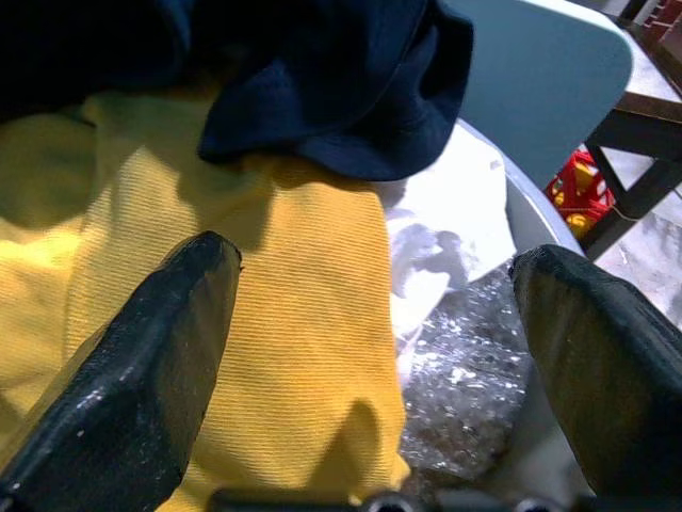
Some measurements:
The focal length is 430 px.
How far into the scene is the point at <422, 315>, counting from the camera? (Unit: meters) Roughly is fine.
The depth is 0.16 meters.
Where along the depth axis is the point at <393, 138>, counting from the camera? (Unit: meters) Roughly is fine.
Depth: 0.16 meters.
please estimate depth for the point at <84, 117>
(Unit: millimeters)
Around 138 millimeters.
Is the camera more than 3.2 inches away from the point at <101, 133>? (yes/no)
yes
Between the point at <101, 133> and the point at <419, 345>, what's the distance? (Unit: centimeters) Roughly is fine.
Just about 14 centimeters.
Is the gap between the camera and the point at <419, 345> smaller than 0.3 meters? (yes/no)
yes
